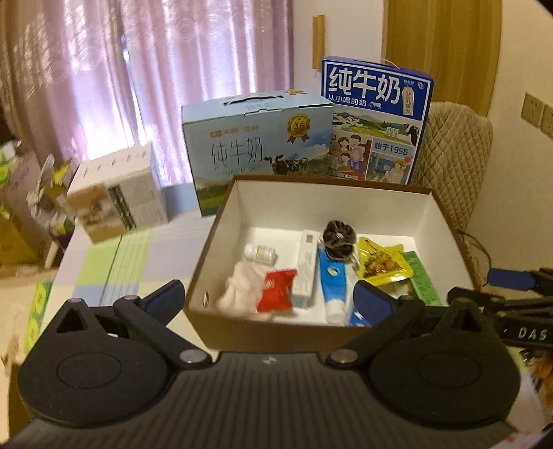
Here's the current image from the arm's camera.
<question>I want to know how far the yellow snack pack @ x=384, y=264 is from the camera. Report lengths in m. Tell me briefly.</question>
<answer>I'd say 0.345 m.</answer>
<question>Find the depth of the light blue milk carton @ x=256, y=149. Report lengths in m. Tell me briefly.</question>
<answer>Approximately 0.445 m.</answer>
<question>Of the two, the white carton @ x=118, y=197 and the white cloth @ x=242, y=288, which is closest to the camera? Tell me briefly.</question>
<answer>The white cloth is closer.</answer>
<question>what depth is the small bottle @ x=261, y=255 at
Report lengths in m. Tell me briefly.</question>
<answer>It's about 0.416 m away.</answer>
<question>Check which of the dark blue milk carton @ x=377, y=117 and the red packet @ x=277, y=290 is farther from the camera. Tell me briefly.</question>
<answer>The farther one is the dark blue milk carton.</answer>
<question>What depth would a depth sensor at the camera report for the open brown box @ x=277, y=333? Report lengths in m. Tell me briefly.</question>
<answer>Close to 0.233 m.</answer>
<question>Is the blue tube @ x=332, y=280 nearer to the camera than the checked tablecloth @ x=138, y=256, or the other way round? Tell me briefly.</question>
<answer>Going with the blue tube.</answer>
